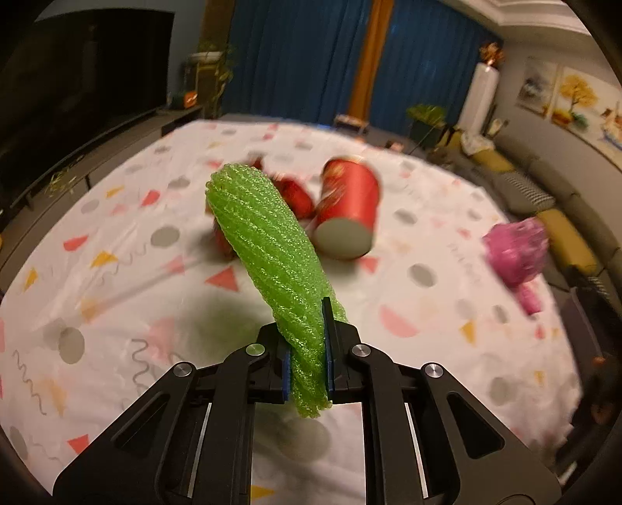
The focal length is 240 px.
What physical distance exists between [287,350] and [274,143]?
0.392m

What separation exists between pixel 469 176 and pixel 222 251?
1977 mm

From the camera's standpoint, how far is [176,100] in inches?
53.91

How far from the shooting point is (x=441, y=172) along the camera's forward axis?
19.05 inches

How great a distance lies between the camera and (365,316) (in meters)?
0.173

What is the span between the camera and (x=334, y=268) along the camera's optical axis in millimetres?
204

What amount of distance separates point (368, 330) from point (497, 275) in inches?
8.85

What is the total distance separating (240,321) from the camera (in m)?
0.153

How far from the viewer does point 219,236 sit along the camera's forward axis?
0.179m

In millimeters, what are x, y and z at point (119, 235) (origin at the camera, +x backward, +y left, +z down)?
(-182, 190, -12)

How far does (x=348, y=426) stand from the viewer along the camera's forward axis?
0.364ft

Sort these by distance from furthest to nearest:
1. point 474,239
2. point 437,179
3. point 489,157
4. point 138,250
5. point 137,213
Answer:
1. point 489,157
2. point 437,179
3. point 474,239
4. point 137,213
5. point 138,250

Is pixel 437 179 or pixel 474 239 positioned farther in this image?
pixel 437 179

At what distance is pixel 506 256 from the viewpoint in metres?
0.232

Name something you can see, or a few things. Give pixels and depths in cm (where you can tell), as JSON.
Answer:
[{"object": "pink plastic bag", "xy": [515, 253]}, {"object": "green foam net sleeve", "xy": [268, 249]}, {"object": "red paper cup", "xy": [348, 212], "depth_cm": 18.4}, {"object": "crumpled red wrapper", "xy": [297, 192], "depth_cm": 17.6}, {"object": "patterned tablecloth", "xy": [117, 303], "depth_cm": 13.5}]

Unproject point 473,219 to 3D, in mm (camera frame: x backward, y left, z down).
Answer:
(-342, -291, -49)

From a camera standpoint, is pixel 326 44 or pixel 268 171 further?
pixel 326 44

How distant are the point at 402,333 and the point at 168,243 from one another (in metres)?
0.214
